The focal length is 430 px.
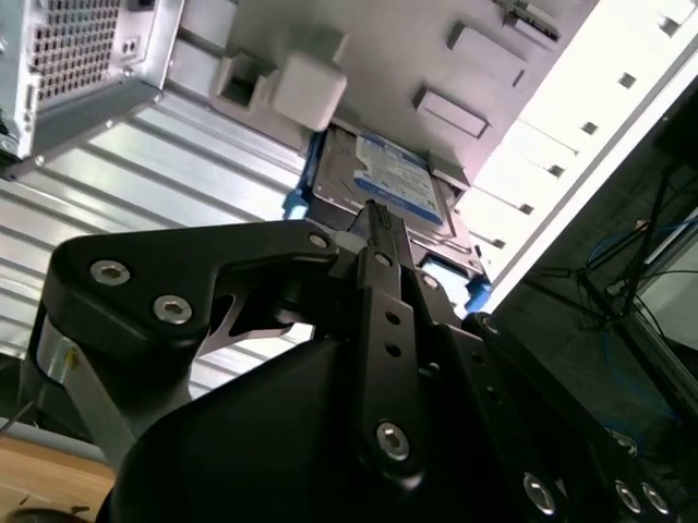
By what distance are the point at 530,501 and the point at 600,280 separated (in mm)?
1462

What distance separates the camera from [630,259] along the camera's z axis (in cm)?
127.1

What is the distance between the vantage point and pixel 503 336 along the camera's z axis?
0.116m

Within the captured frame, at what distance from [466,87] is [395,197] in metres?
0.129

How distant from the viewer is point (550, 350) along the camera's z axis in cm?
150.4

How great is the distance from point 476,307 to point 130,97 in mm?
262

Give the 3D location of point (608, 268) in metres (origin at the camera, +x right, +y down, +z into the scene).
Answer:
(0.785, 0.029, 1.291)

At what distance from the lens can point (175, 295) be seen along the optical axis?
0.251 feet

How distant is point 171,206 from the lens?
1.269 ft

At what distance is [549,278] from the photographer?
1.305m

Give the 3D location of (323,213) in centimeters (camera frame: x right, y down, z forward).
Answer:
(-1.2, -2.3, 21.2)

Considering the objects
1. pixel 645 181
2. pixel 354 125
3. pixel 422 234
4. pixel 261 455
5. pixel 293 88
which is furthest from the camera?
pixel 645 181

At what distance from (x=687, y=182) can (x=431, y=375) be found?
1.439 meters

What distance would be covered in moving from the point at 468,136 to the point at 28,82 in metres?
0.277

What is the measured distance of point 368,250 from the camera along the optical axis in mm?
123

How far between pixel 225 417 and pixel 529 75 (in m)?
0.320

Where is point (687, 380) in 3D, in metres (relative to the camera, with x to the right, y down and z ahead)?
(0.809, 0.290, 1.016)

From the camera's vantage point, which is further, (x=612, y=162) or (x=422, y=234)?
(x=612, y=162)

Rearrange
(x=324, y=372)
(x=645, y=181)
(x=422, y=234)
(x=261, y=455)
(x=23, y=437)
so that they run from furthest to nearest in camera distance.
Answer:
(x=645, y=181)
(x=23, y=437)
(x=422, y=234)
(x=324, y=372)
(x=261, y=455)

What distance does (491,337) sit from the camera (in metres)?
0.112

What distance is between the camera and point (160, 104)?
0.339m

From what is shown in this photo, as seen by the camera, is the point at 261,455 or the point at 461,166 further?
the point at 461,166

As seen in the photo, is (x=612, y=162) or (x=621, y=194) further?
(x=621, y=194)
